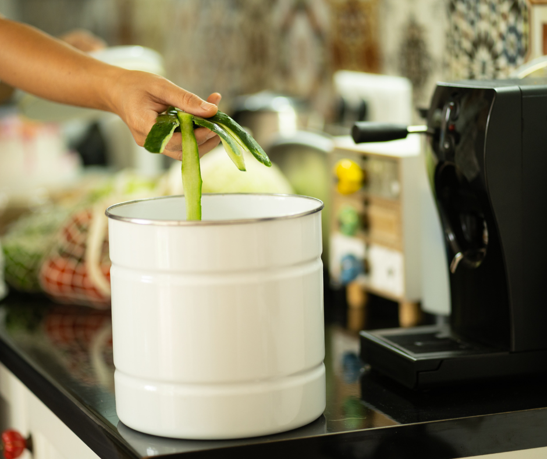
[INFO] the ceramic container near x=218, y=314 camera range (metres): 1.095
[INFO] the point at x=425, y=199 camera depth (metres): 1.618
[INFO] nearest to cam (the point at x=142, y=234|the point at x=464, y=345): point at x=142, y=234
[INFO] measured depth of the point at x=215, y=239 (metres): 1.078
[INFO] the ceramic container near x=218, y=314–the point at x=464, y=345 distance (metres): 0.364
